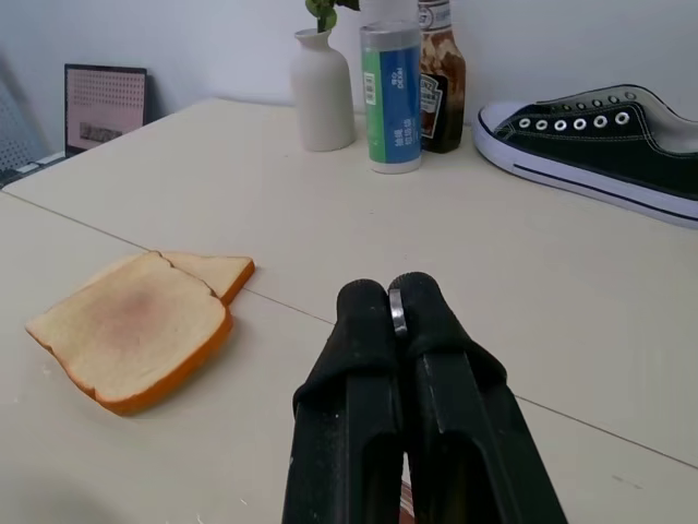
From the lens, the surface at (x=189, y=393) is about 10.7in away.
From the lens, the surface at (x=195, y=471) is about 9.1in away.
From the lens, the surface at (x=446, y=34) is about 17.7in away.
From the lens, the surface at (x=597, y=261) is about 13.1in away.
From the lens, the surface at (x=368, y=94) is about 17.5in away.
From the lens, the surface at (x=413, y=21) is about 18.0in away.
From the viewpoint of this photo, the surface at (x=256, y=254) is 15.2in away.
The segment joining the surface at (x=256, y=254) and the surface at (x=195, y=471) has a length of 7.7in.
